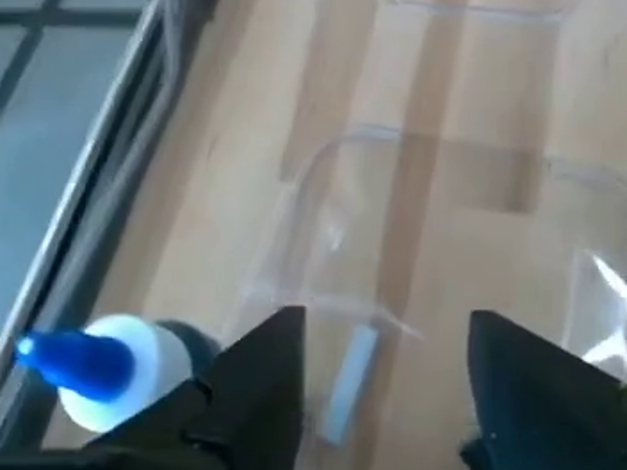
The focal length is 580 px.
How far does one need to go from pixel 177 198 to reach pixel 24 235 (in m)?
1.362

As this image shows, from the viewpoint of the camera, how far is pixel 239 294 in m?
0.242

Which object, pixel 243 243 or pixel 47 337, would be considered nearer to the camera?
pixel 47 337

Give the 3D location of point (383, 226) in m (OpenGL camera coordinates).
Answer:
(0.029, 0.003, -0.235)

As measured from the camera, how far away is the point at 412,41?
271 millimetres

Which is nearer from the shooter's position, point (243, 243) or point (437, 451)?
point (437, 451)

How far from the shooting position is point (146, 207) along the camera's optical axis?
10.86 inches

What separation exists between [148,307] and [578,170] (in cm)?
18.6

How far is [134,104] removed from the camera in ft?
0.956

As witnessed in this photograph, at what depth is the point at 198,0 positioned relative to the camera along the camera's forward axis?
12.69 inches

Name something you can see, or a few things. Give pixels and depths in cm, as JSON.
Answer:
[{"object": "blue-tipped bottle", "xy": [102, 365], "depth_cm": 12.4}]

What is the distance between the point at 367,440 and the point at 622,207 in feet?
0.417

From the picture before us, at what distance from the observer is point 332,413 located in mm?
210

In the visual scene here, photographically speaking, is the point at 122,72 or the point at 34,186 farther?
the point at 34,186

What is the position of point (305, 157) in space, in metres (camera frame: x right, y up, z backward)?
(-0.003, 0.035, -0.261)

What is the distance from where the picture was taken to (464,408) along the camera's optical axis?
0.646 ft

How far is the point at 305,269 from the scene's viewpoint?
0.780ft

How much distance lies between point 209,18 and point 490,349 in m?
0.277
